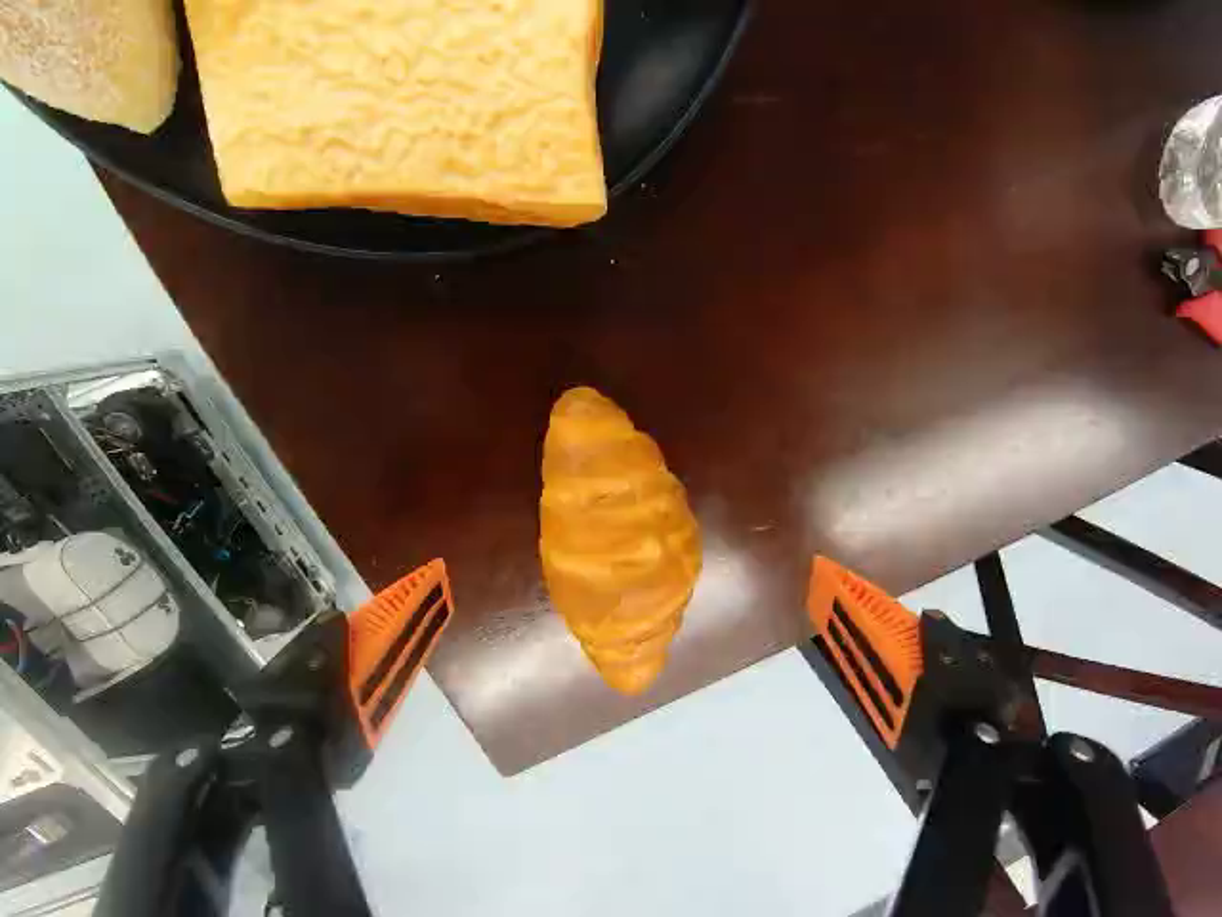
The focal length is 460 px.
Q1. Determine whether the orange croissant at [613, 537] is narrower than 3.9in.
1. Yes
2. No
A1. 1. Yes

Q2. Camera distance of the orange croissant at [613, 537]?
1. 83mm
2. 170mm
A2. 2. 170mm

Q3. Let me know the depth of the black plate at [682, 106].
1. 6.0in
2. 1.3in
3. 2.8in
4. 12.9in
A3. 1. 6.0in

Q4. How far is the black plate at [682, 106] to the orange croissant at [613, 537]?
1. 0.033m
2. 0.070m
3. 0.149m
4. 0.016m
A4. 3. 0.149m

